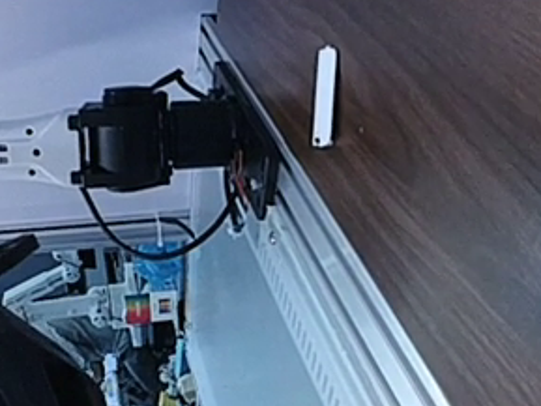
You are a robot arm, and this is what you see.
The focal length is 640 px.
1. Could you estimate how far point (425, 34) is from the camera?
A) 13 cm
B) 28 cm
B)
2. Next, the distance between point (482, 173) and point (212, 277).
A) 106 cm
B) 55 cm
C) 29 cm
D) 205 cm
B)
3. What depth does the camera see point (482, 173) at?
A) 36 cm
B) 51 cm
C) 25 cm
C)
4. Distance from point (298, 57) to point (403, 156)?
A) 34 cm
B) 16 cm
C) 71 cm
B)
